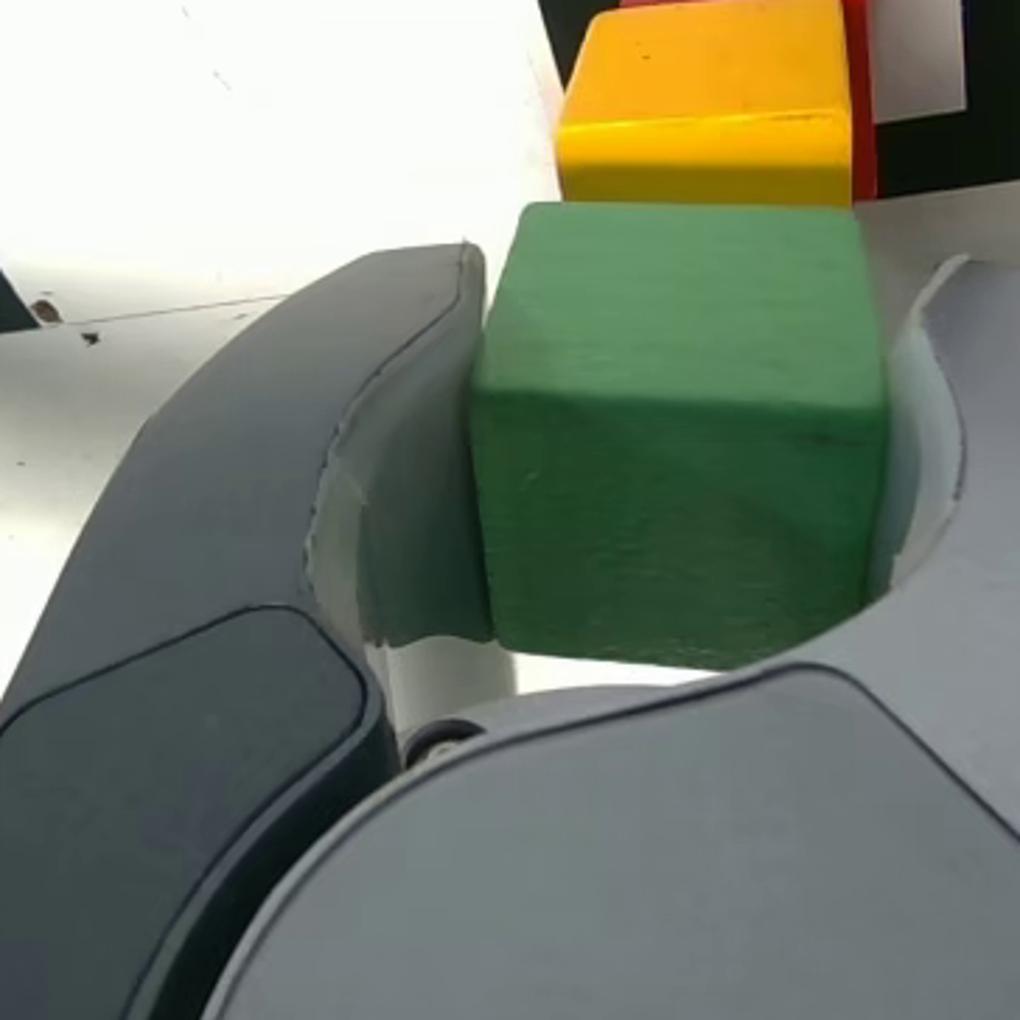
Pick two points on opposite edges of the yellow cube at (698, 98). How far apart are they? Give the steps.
Physical size ≈ 3.7 cm
Opposite edges: (567, 98), (847, 98)
Size in the image = 847 − 567 = 280 px
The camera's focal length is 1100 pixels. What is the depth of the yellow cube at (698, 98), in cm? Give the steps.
Depth = focal length × physical size / size in the image = 1100 × 3.7 / 280 = 14.5 cm
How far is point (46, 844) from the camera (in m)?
0.06
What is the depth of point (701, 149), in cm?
13.9
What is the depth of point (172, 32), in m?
0.24
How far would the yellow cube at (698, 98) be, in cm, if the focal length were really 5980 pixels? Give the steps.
Depth = focal length × physical size / size in the image = 5980 × 3.7 / 280 = 79.0 cm
